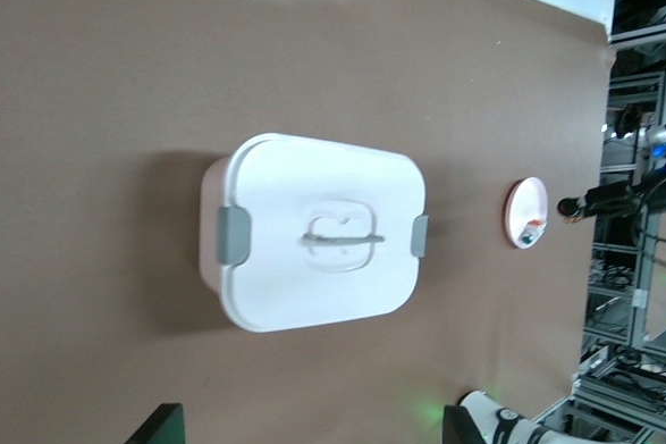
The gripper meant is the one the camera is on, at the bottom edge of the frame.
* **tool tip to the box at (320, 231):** 41.1 cm.
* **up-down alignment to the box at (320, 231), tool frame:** Up 6.9 cm.
